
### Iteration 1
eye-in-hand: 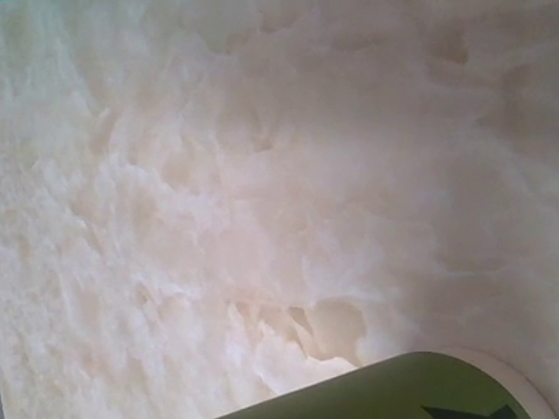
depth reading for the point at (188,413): 31 centimetres.
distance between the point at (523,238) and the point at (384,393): 6 centimetres.
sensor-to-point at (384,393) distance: 13 centimetres.

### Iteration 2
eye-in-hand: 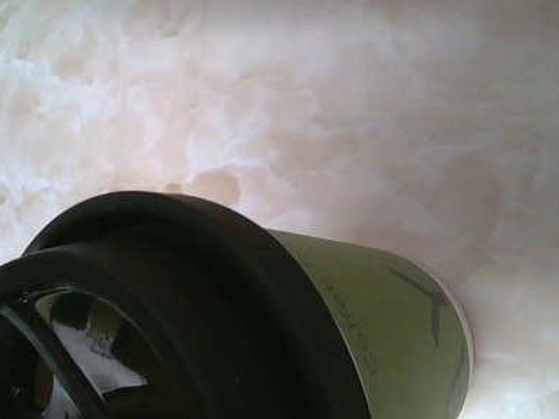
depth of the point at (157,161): 25 centimetres.

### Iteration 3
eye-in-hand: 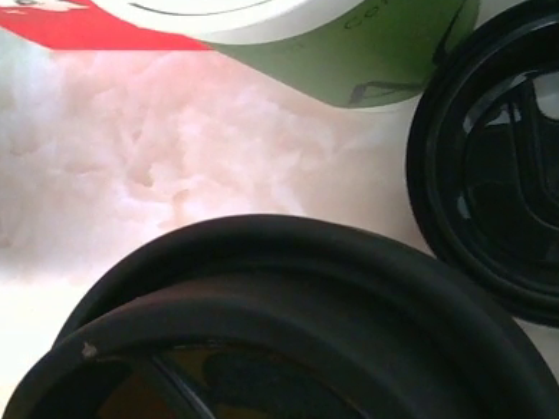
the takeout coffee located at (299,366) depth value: 6 centimetres.

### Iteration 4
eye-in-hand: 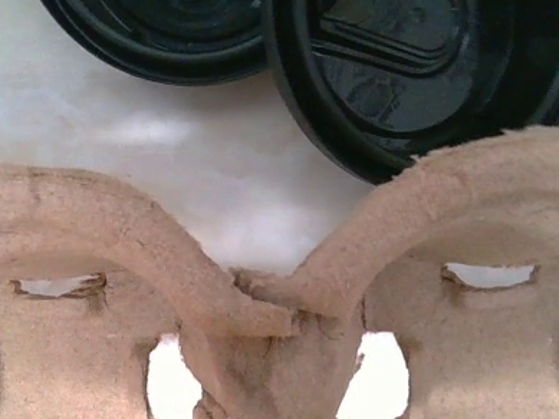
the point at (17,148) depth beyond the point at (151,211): 10 centimetres.
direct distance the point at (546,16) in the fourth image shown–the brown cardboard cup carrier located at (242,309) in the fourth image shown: 12 centimetres.
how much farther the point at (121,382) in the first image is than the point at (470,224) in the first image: 20 centimetres.
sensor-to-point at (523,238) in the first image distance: 15 centimetres.
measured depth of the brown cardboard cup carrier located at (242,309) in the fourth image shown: 7 centimetres.
